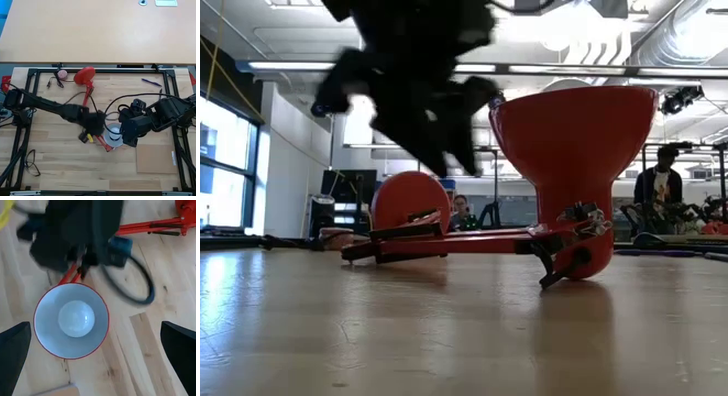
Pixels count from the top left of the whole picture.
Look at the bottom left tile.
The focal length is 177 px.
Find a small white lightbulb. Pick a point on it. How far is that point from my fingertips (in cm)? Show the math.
Where the fingertips would meet: at (96, 328), depth ≈ 10.9 cm
Small white lightbulb: at (76, 318), depth ≈ 28.7 cm
Forward = object depth - fingertip depth = 28.7 - 10.9 = 17.8 cm
Right of the fingertips ≈ -1.6 cm
Down from the fingertips ≈ 1.4 cm
Straight-line distance = sqrt(forward^2 + right^2 + down^2) = sqrt(17.8^2 + (-1.6)^2 + 1.4^2) = 17.9 cm
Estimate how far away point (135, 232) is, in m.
0.444
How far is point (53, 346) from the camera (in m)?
0.275
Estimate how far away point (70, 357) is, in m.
0.270
